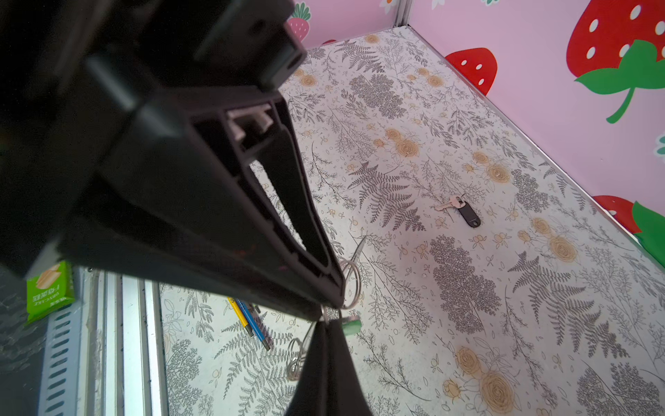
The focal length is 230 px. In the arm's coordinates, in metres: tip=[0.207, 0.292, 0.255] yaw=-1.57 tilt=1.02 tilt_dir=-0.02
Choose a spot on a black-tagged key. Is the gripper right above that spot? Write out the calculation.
Black-tagged key: at (464, 212)
Spot straight below the gripper: (319, 348)
Error right in the picture ≈ 0.244 m
Error up in the picture ≈ 0.186 m
Picture right, in the arm's axes = (cos(yaw), sin(yaw)) = (cos(-1.57), sin(-1.57)) = (0.001, -1.000)
Picture up, in the arm's axes = (-sin(yaw), cos(yaw)) = (1.000, 0.001)
Move = error right × picture right + error up × picture up = 0.244 × (0.001, -1.000) + 0.186 × (1.000, 0.001) = (0.186, -0.244) m
Goal = tip + move = (0.207, 0.292) + (0.186, -0.244) = (0.393, 0.048) m
Distance to move = √(0.186² + (-0.244)²) = 0.307 m
Lined up (within 0.02 m)? 0.307 ≥ 0.02, so no
